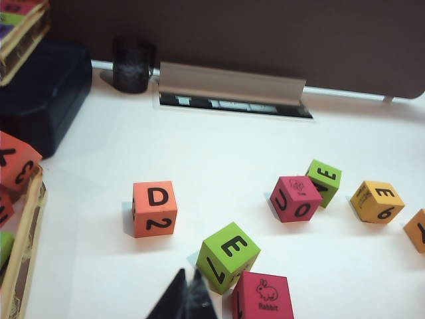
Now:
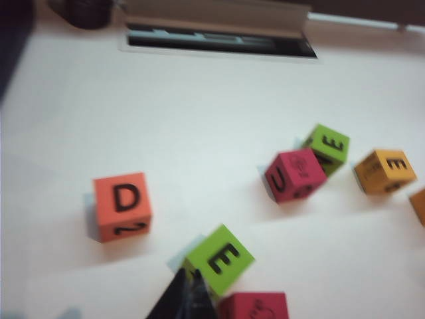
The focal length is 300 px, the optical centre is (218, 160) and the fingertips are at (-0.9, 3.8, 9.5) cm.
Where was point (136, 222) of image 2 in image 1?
[164, 218]
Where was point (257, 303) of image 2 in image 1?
[263, 281]
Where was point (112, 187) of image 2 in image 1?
[147, 189]
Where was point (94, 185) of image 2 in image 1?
[134, 186]
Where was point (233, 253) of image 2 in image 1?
[242, 243]
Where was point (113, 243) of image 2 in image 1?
[144, 239]
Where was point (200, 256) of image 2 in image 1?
[215, 242]
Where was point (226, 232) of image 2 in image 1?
[237, 228]
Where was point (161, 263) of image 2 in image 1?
[182, 257]
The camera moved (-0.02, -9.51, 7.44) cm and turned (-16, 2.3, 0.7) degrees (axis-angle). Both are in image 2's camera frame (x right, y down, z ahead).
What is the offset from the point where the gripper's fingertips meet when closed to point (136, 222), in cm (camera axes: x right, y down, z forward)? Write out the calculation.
Match in image 1: (164, 218)
Lens distortion: small
With the camera's turn undone = (164, 218) rotated by (16, -2.3, -0.7) degrees = (152, 134)
Parallax in y = 134 - 222 = -88 px
Pixels from centre = 134 - 160 = -26 px
Depth = (focal length * move down - pixels from centre * move ahead) / parallax = (300 * (-9.51) - (-26) * 7.44) / (-88) = (-2853 - (-193.44)) / (-88) = -2659.56 / (-88) = 30.2 cm
Right of the camera = (x - centre x) * depth / focal length = (136 - 218) * 30.2 / 300 = -8.3 cm
Down from the camera = (y - centre y) * depth / focal length = (222 - 160) * 30.2 / 300 = 6.2 cm
From the fingertips = (right, down, depth) - fingertips = (-8.3, 6.2, 30.2) - (-0.9, 3.8, 9.5) = (-7.4, 2.4, 20.7) cm
Between the fingers? no
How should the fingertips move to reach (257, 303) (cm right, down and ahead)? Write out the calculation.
Match in image 1: (263, 281)
Lens distortion: small
With the camera's turn undone = (263, 281) rotated by (16, -2.3, -0.7) degrees = (249, 191)
Parallax in y = 191 - 303 = -112 px
Pixels from centre = 191 - 160 = 31 px
Depth = (focal length * move down - pixels from centre * move ahead) / parallax = (300 * (-9.51) - 31 * 7.44) / (-112) = (-2853 - 230.64) / (-112) = -3083.64 / (-112) = 27.5 cm
Right of the camera = (x - centre x) * depth / focal length = (257 - 218) * 27.5 / 300 = 3.6 cm
Down from the camera = (y - centre y) * depth / focal length = (303 - 160) * 27.5 / 300 = 13.1 cm
From the fingertips = (right, down, depth) - fingertips = (3.6, 13.1, 27.5) - (-0.9, 3.8, 9.5) = (4.5, 9.3, 18.0) cm
Between the fingers? no
